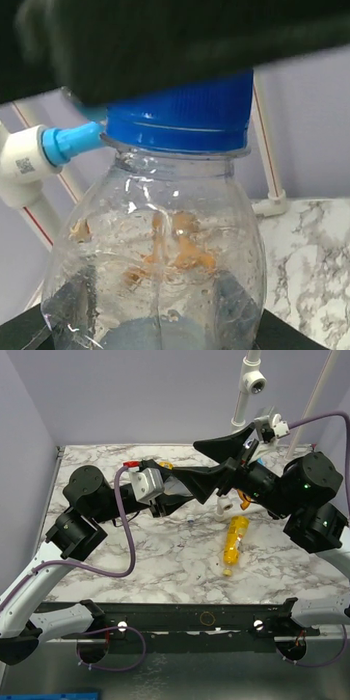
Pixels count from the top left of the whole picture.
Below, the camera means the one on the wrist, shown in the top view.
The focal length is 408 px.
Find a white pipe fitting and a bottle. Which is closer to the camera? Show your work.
White pipe fitting: pixel (3, 162), depth ≈ 29.2 cm
Bottle: pixel (155, 284), depth ≈ 8.0 cm
Compare the depths: 8.0 < 29.2
Closer to the camera: bottle
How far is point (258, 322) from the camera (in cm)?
9.0
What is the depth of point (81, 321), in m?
0.087
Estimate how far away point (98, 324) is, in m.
0.085
